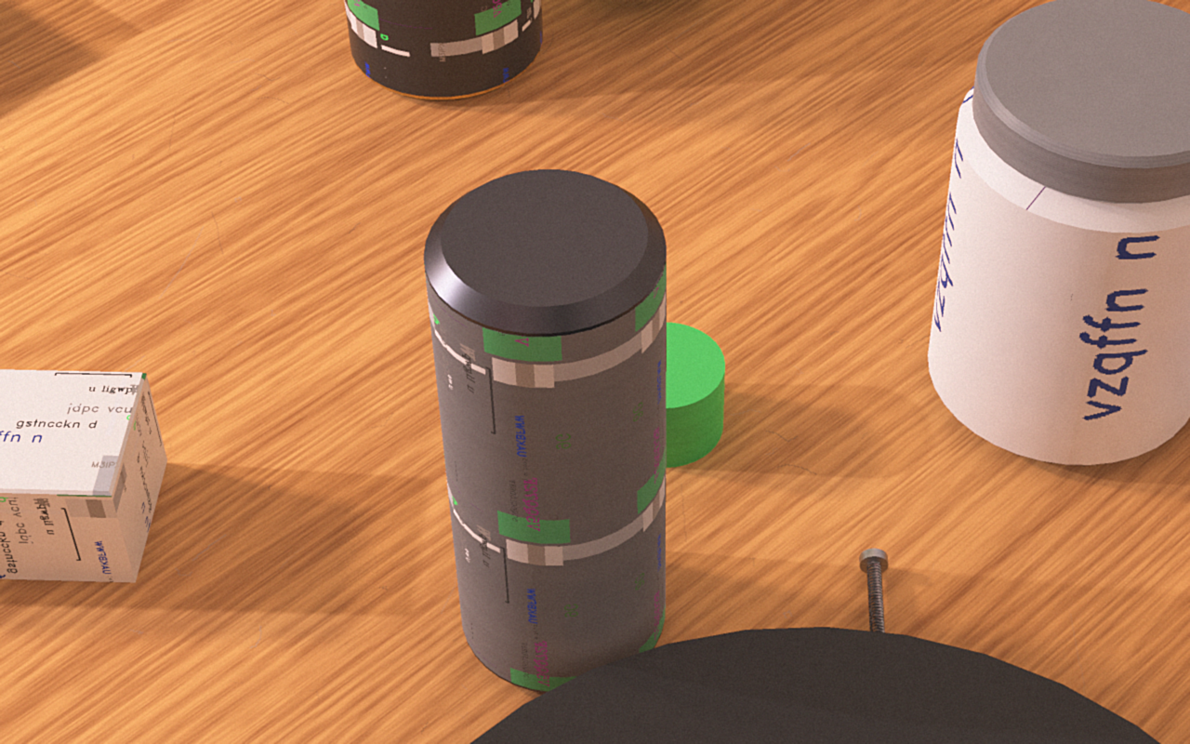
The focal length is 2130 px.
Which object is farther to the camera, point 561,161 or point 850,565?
point 561,161

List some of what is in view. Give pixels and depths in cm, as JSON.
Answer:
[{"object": "jar", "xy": [1070, 235], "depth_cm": 52.7}, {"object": "bolt", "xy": [874, 570], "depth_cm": 55.8}]

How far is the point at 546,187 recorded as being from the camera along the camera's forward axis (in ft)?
1.549

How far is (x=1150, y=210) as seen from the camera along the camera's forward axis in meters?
0.523

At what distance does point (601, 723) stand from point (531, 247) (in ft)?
0.411

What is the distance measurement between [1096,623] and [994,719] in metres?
0.055

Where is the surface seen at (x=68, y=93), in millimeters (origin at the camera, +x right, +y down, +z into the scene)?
(-178, -94, 720)

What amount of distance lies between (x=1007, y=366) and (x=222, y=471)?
21.8 cm

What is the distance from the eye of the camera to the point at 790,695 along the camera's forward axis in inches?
20.44

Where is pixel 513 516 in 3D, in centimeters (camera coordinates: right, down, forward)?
(-1.9, 3.3, 48.8)

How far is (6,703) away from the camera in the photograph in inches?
21.28

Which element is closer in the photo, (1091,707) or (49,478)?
(1091,707)

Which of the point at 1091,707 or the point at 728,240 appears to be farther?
the point at 728,240

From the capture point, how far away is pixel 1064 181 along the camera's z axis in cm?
52.1

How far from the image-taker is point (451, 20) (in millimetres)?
684

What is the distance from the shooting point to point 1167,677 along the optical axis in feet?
1.767

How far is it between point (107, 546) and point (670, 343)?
0.162 m

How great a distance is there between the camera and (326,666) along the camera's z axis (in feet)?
1.794
